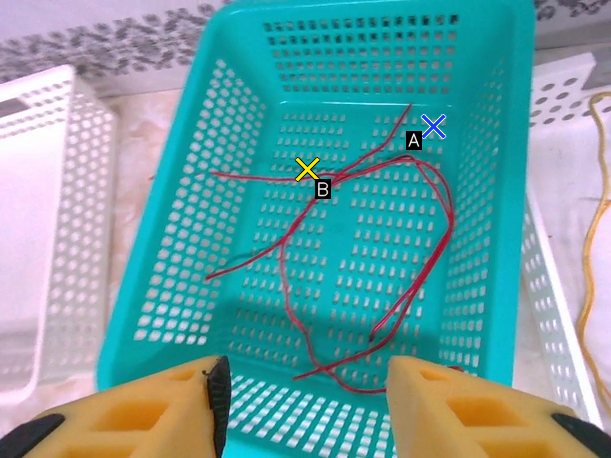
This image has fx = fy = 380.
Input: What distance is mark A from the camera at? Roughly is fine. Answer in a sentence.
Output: The camera sees mark A at a depth of 14 in.
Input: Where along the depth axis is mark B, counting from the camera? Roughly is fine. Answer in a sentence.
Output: Relative to the camera, mark B sits at a depth of 15 in.
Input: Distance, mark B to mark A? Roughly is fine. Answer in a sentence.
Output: Going straight from mark B to mark A covers 5 in.
